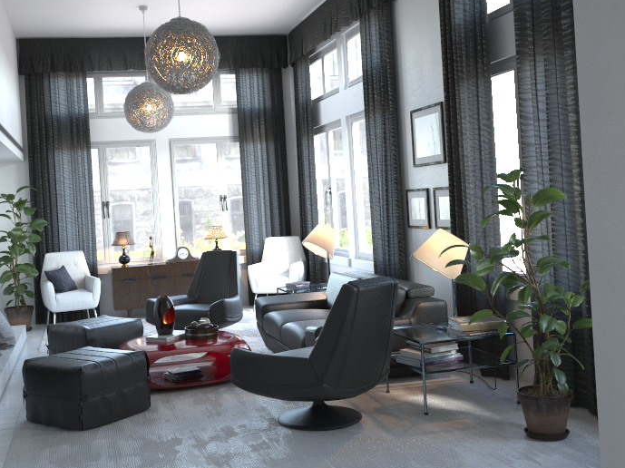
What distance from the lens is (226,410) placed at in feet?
16.0

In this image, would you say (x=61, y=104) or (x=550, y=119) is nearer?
(x=550, y=119)

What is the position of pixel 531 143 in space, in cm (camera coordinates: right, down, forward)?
(129, -54, 484)

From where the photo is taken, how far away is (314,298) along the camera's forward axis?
6.85 metres

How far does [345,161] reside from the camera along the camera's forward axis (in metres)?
8.42

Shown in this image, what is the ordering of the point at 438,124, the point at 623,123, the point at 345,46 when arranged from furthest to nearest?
the point at 345,46 > the point at 438,124 > the point at 623,123

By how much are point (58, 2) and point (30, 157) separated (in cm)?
214

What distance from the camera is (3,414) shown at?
5.05m

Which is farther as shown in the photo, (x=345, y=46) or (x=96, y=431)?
(x=345, y=46)

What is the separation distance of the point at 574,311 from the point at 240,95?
5977 millimetres

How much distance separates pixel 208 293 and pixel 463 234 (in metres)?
2.72

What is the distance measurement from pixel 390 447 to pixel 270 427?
0.74 metres

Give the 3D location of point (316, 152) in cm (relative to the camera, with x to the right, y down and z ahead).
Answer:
(4, -97, 960)

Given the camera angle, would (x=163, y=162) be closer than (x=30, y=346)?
No

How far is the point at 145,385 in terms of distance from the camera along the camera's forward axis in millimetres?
4963

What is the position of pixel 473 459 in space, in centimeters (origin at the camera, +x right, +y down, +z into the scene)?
(74, 104, 381)

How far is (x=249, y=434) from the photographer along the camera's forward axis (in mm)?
4340

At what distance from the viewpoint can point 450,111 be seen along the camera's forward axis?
5808mm

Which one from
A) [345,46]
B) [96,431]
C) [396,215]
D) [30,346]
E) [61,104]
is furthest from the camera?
[61,104]

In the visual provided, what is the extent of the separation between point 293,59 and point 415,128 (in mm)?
3185

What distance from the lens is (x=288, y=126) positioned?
9.99 metres

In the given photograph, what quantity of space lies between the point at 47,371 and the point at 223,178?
209 inches

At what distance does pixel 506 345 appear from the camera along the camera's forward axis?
5328mm
